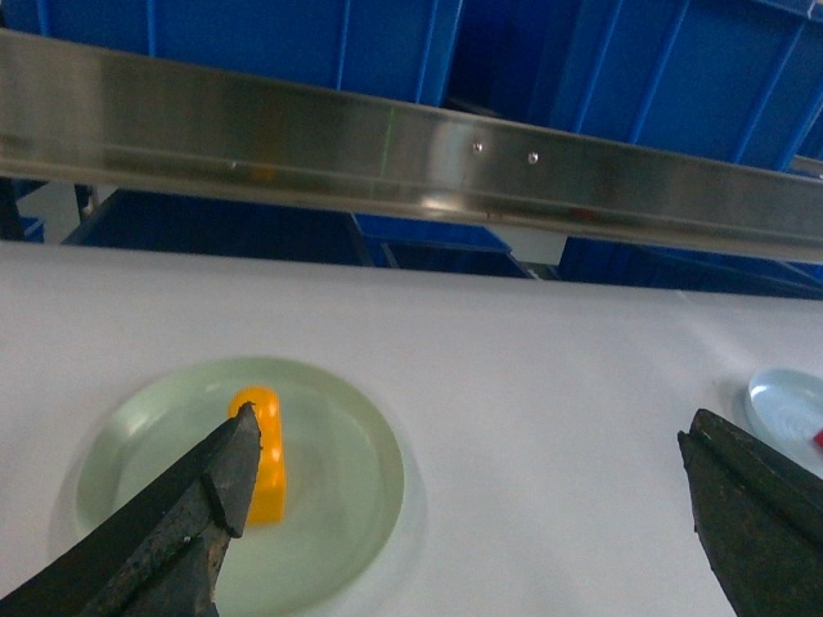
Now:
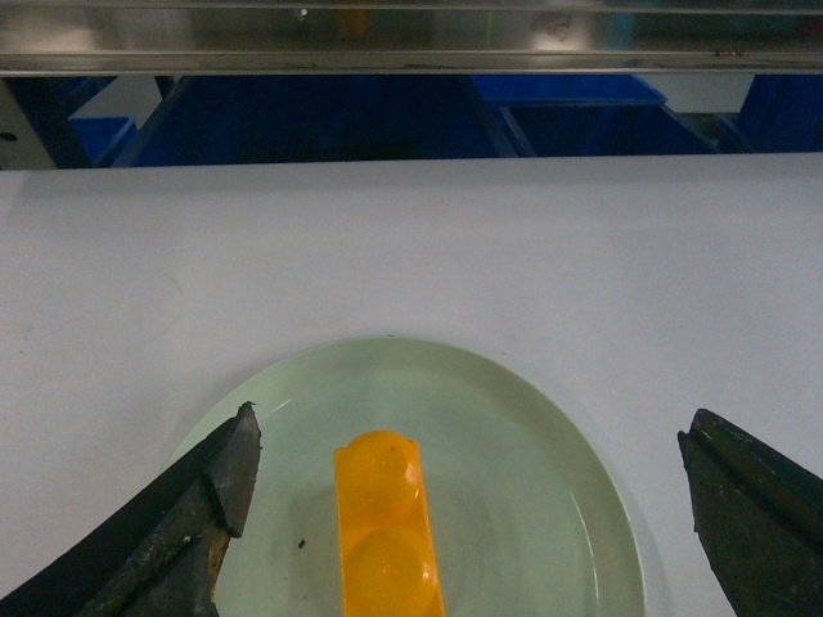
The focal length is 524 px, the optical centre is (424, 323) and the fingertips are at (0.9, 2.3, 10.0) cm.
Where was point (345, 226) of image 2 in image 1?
[243, 297]
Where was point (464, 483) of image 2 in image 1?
[307, 443]
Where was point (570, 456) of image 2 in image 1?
[376, 429]
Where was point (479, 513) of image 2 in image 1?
[315, 458]
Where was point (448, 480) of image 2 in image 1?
[296, 440]
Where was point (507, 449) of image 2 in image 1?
[337, 426]
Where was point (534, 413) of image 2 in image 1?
[357, 406]
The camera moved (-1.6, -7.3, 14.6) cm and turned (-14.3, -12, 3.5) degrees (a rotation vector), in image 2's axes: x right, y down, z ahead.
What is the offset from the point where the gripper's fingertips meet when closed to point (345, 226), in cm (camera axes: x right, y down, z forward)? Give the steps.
In image 1: (243, 297)
Lens distortion: small
Corrected for the turn = (243, 297) rotated by (14.3, 12, -3.5) degrees = (350, 174)
Parallax in y = 174 - 226 = -52 px
Pixels from centre = 174 - 323 = -149 px
Depth = (focal length * move down - pixels from centre * move ahead) / parallax = (524 * (-7.3) - (-149) * 14.6) / (-52) = (-3825.2 - (-2175.4)) / (-52) = -1649.8 / (-52) = 31.7 cm
Right of the camera = (x - centre x) * depth / focal length = (345 - 424) * 31.7 / 524 = -4.8 cm
Down from the camera = (y - centre y) * depth / focal length = (226 - 323) * 31.7 / 524 = -5.9 cm
Offset = (right, down, depth) - fingertips = (-4.8, -5.9, 31.7) - (0.9, 2.3, 10.0) = (-5.7, -8.2, 21.7) cm
Would the fingertips close on that exact spot? no
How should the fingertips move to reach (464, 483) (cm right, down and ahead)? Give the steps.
In image 1: (307, 443)
Lens distortion: small
Corrected for the turn = (307, 443) rotated by (14.3, 12, -3.5) degrees = (424, 312)
Parallax in y = 312 - 483 = -171 px
Pixels from centre = 312 - 323 = -11 px
Depth = (focal length * move down - pixels from centre * move ahead) / parallax = (524 * (-7.3) - (-11) * 14.6) / (-171) = (-3825.2 - (-160.6)) / (-171) = -3664.6 / (-171) = 21.4 cm
Right of the camera = (x - centre x) * depth / focal length = (464 - 424) * 21.4 / 524 = 1.6 cm
Down from the camera = (y - centre y) * depth / focal length = (483 - 323) * 21.4 / 524 = 6.5 cm
Offset = (right, down, depth) - fingertips = (1.6, 6.5, 21.4) - (0.9, 2.3, 10.0) = (0.7, 4.2, 11.4) cm
Would the fingertips close on that exact spot? no
